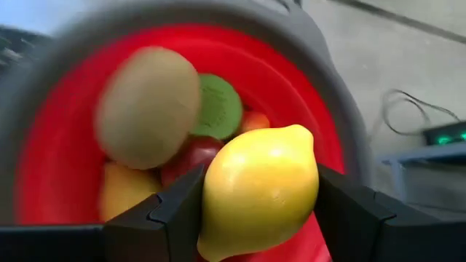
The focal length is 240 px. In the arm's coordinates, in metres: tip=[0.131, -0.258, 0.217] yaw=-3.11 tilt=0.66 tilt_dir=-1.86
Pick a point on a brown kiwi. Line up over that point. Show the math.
Brown kiwi: at (149, 105)
Going straight down, the gripper lands at: (260, 170)
Offset right in the image ~ -0.054 m
Offset up in the image ~ 0.033 m
Image right, in the arm's axes = (cos(yaw), sin(yaw)) = (cos(-3.11), sin(-3.11)) = (-1.000, -0.032)
Image up, in the arm's axes = (-sin(yaw), cos(yaw)) = (0.032, -1.000)
Move = offset right * image right + offset up * image up = -0.054 * (-1.000, -0.032) + 0.033 * (0.032, -1.000) = (0.055, -0.031) m
New position = tip + move = (0.131, -0.258) + (0.055, -0.031) = (0.186, -0.289) m
Length of the move = sqrt(0.055**2 + (-0.031)**2) = 0.063 m
Lined up already (within 0.02 m)? 0.063 >= 0.02, so no
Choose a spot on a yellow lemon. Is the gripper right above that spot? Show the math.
Yellow lemon: at (258, 190)
Going straight down, the gripper lands at: (260, 170)
Offset right in the image ~ -0.009 m
Offset up in the image ~ -0.010 m
Image right, in the arm's axes = (cos(yaw), sin(yaw)) = (cos(-3.11), sin(-3.11)) = (-1.000, -0.032)
Image up, in the arm's axes = (-sin(yaw), cos(yaw)) = (0.032, -1.000)
Move = offset right * image right + offset up * image up = -0.009 * (-1.000, -0.032) + (-0.010) * (0.032, -1.000) = (0.009, 0.010) m
New position = tip + move = (0.131, -0.258) + (0.009, 0.010) = (0.140, -0.248) m
Length of the move = sqrt(0.009**2 + 0.010**2) = 0.013 m
Lined up (within 0.02 m)? 0.013 < 0.02, so yes
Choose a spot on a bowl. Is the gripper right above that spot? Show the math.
Bowl: at (51, 167)
Going straight down, the gripper lands at: (260, 170)
Offset right in the image ~ -0.100 m
Offset up in the image ~ 0.001 m
Image right, in the arm's axes = (cos(yaw), sin(yaw)) = (cos(-3.11), sin(-3.11)) = (-1.000, -0.032)
Image up, in the arm's axes = (-sin(yaw), cos(yaw)) = (0.032, -1.000)
Move = offset right * image right + offset up * image up = -0.100 * (-1.000, -0.032) + 0.001 * (0.032, -1.000) = (0.100, 0.002) m
New position = tip + move = (0.131, -0.258) + (0.100, 0.002) = (0.231, -0.256) m
Length of the move = sqrt(0.100**2 + 0.002**2) = 0.100 m
Lined up (within 0.02 m)? 0.100 >= 0.02, so no
